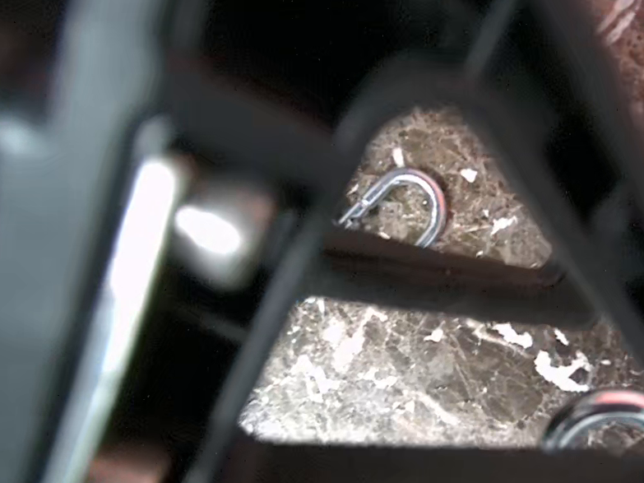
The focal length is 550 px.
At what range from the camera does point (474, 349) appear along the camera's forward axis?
19.8cm

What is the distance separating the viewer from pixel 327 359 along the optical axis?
0.715 feet

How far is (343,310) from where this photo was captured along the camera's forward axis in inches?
8.64

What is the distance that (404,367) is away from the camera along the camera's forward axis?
8.12 inches

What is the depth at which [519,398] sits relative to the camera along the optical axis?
188 millimetres

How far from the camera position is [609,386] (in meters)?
0.18

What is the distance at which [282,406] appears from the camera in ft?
0.72

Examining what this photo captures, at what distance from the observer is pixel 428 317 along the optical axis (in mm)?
207

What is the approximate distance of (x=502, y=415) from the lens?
7.43 inches
